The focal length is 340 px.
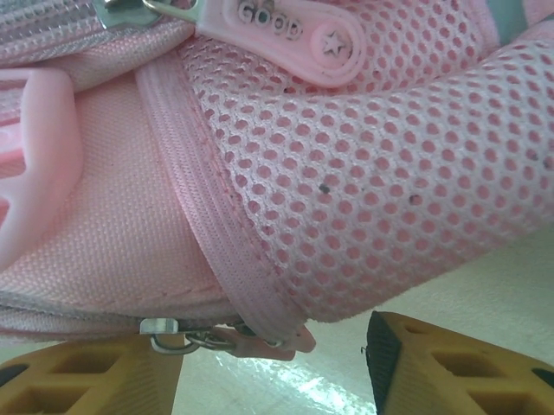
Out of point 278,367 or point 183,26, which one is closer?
point 183,26

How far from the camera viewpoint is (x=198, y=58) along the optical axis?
63 mm

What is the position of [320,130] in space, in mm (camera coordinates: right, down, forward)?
(7, -13, 59)

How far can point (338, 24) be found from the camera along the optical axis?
0.201 ft

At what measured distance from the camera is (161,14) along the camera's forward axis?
0.057 meters

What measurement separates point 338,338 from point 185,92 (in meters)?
0.135

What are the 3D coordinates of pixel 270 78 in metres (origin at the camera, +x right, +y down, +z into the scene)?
(-0.002, -0.024, 0.063)

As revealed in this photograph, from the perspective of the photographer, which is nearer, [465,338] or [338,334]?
[465,338]

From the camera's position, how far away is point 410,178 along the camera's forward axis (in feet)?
0.190

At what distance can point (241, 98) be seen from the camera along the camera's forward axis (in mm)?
60

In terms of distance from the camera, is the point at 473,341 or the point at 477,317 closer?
the point at 473,341

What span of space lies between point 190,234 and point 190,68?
3.1 cm

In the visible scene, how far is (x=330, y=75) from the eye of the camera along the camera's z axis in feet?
0.205

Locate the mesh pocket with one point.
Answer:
(372, 190)

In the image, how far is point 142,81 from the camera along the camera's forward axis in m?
0.061

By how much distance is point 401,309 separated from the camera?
0.474 ft

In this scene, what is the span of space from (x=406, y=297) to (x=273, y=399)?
0.286 ft
